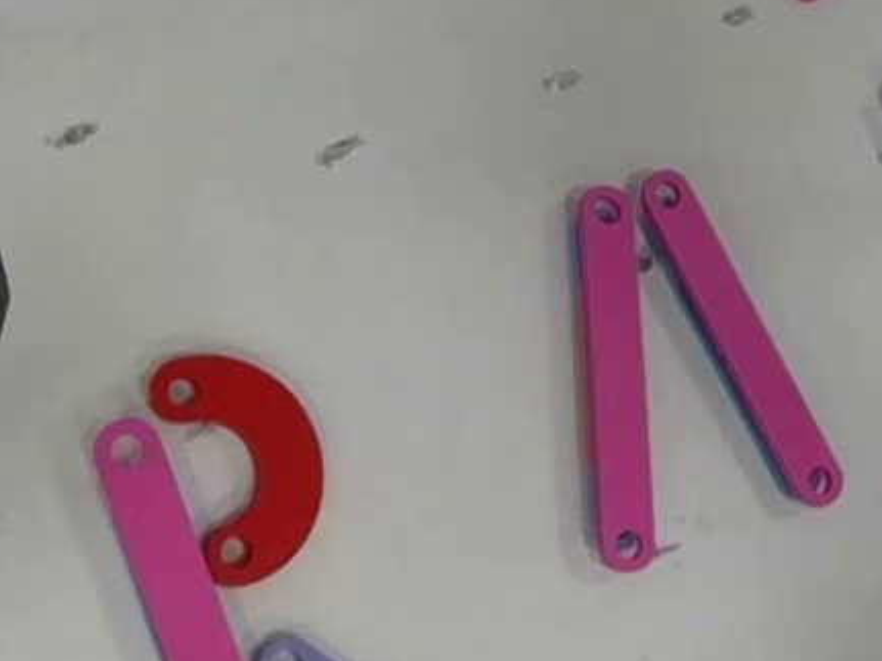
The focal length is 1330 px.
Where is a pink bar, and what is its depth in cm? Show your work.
Position in the image: (610, 258)
Opposite edges: (602, 186), (625, 570)
Apparent size = √((625 - 602)² + (570 - 186)²) = 385 px
Physical size ≈ 13.1 cm
Distance from the camera = focal length × physical size / apparent size = 1330 × 13.1 / 385 = 45.3 cm
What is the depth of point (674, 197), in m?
0.47
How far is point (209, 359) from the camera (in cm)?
40.2
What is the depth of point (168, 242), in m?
0.41
